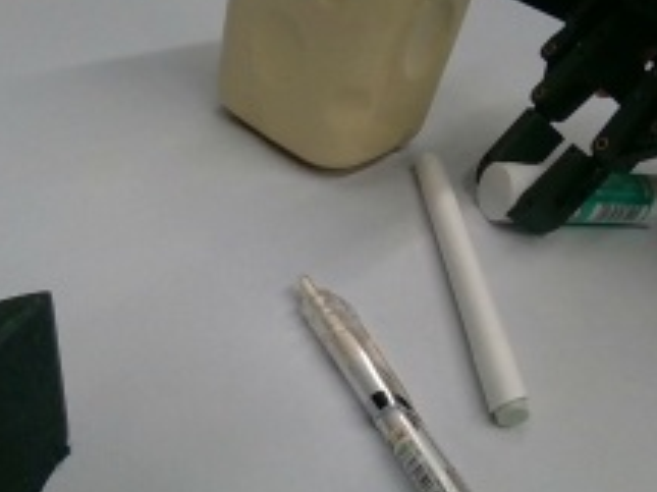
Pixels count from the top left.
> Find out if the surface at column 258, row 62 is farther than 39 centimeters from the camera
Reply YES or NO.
NO
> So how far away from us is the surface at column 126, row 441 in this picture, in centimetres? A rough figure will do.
~17 centimeters
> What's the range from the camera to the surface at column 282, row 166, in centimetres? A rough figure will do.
~29 centimeters
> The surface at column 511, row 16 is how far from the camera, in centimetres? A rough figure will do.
~56 centimeters
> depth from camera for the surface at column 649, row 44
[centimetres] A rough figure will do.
~29 centimeters
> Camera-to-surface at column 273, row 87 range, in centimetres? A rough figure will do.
~28 centimeters
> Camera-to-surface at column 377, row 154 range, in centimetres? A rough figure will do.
~30 centimeters
